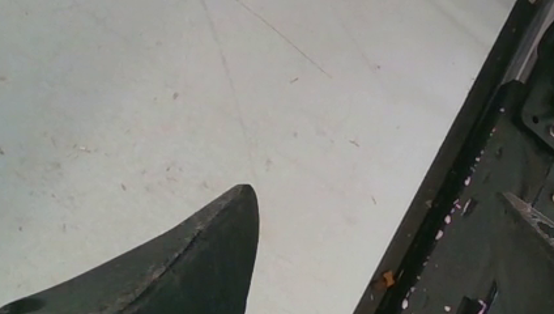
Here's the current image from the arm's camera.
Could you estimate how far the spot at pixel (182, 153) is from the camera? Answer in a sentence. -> The depth of the spot at pixel (182, 153) is 346 mm.
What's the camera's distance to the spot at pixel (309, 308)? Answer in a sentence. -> The spot at pixel (309, 308) has a depth from the camera of 353 mm.
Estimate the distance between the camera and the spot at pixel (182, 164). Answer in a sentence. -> From the viewpoint of this photo, the spot at pixel (182, 164) is 345 mm away.
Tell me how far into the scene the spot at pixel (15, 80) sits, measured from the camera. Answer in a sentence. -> From the lens, the spot at pixel (15, 80) is about 327 mm away.
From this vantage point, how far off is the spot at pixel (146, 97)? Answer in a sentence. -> The distance between the lens and the spot at pixel (146, 97) is 345 mm.
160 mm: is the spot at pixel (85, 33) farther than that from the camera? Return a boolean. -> True
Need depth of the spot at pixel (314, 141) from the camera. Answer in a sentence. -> The depth of the spot at pixel (314, 141) is 370 mm.
